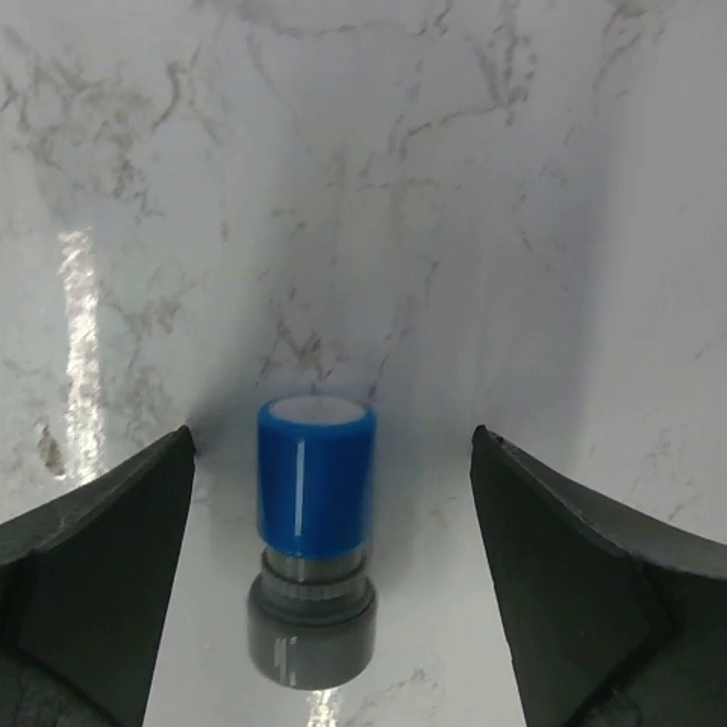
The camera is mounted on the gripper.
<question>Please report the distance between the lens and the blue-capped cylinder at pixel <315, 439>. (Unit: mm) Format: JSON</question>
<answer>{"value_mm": 124}</answer>
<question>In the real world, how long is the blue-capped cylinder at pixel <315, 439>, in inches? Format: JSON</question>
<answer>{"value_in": 1.5}</answer>
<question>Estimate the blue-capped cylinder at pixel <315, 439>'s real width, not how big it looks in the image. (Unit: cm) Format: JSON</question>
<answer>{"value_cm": 2.5}</answer>
